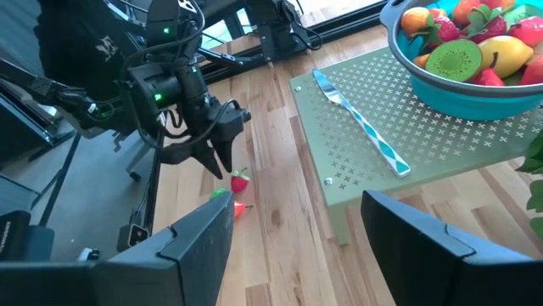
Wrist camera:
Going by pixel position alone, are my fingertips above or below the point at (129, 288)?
Above
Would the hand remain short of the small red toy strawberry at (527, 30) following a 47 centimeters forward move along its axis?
No
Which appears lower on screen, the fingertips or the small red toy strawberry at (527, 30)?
The fingertips
